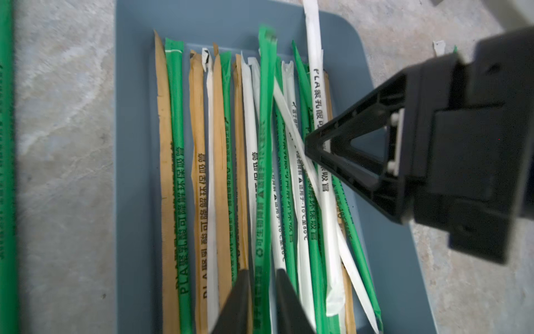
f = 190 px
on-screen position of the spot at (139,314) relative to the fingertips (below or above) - below
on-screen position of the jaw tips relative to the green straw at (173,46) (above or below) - below
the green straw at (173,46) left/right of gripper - left
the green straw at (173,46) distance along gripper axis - 11.0 centimeters
